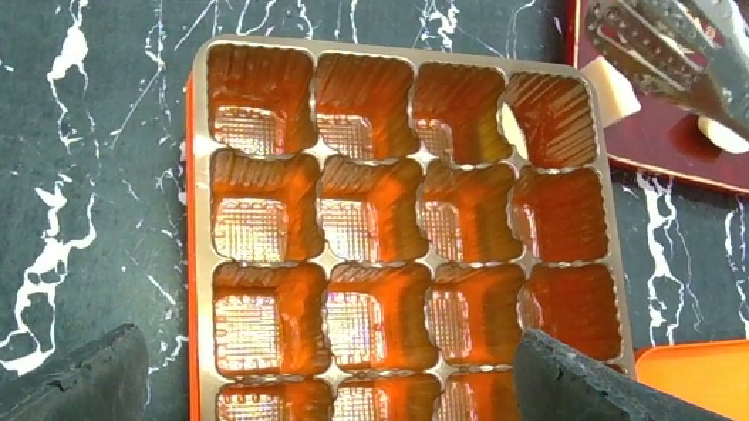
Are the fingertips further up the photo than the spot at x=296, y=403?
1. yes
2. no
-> 1
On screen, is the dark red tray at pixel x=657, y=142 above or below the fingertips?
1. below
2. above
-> 2
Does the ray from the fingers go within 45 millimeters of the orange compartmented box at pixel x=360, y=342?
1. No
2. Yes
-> 1
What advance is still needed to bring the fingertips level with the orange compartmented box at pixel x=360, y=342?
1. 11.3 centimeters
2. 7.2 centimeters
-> 2
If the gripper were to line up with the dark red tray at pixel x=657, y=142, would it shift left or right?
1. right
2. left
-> 1
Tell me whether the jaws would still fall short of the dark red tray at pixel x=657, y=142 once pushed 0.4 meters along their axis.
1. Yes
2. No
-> 2
